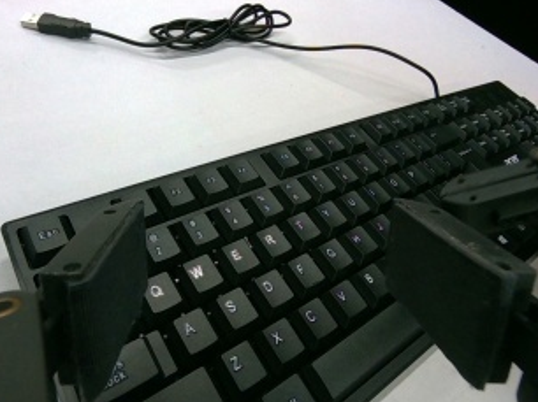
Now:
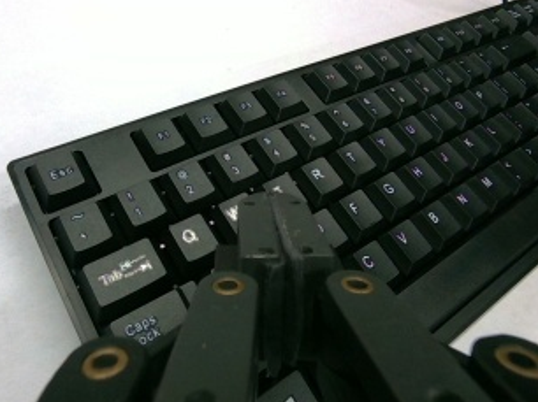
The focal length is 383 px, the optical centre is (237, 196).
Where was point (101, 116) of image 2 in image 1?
[85, 184]
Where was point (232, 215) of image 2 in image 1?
[195, 274]
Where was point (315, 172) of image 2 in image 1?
[268, 237]
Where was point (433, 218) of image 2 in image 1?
[368, 279]
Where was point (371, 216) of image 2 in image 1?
[315, 277]
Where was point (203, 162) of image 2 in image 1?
[171, 227]
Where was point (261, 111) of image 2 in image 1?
[223, 185]
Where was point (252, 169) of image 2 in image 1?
[213, 234]
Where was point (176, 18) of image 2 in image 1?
[157, 101]
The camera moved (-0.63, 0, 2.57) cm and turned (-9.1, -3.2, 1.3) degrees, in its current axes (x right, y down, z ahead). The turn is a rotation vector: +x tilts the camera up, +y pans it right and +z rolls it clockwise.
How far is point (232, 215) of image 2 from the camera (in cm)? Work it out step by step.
Same point in image 1: (195, 274)
Lens distortion: small
Corrected for the turn = (195, 274) rotated by (9.1, 3.2, -1.3) degrees = (218, 213)
Shift in x = 218 - 232 = -14 px
Pixels from centre = 218 - 237 = -19 px
Depth = (focal length * move right - pixels from centre * move ahead) / shift = (383 * (-0.63) - (-19) * 2.57) / (-14) = (-241.29 - (-48.83)) / (-14) = -192.46 / (-14) = 13.7 cm
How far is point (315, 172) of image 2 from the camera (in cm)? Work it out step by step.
Same point in image 1: (268, 237)
Lens distortion: small
Corrected for the turn = (268, 237) rotated by (9.1, 3.2, -1.3) degrees = (290, 175)
Shift in x = 290 - 315 = -25 px
Pixels from centre = 290 - 237 = 53 px
Depth = (focal length * move right - pixels from centre * move ahead) / shift = (383 * (-0.63) - 53 * 2.57) / (-25) = (-241.29 - 136.21) / (-25) = -377.5 / (-25) = 15.1 cm
